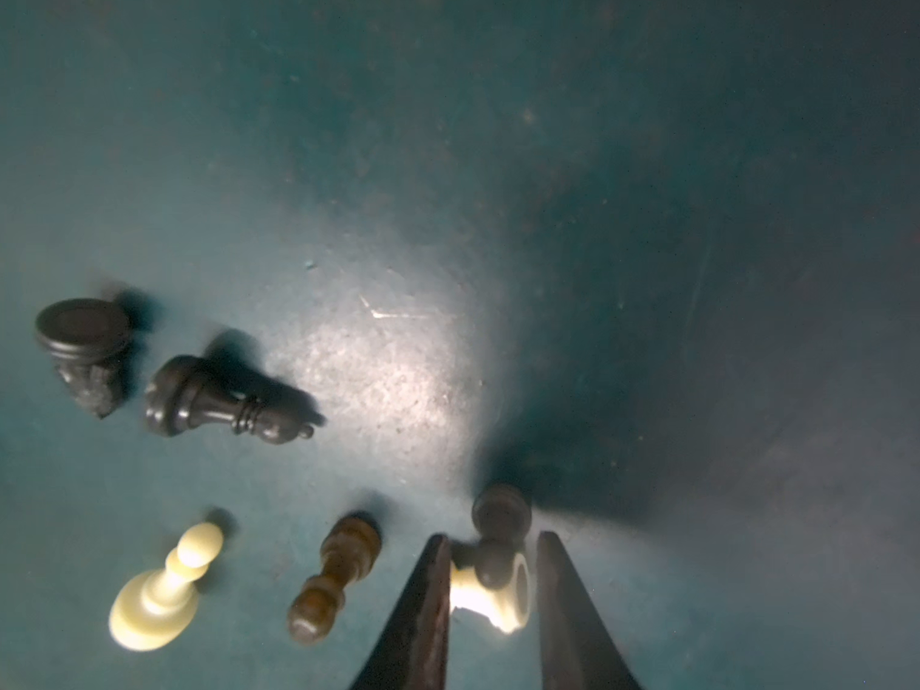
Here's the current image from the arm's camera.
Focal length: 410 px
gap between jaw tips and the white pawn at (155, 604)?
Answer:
About 0.105 m.
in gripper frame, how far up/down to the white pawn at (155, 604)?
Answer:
Down by 0.036 m.
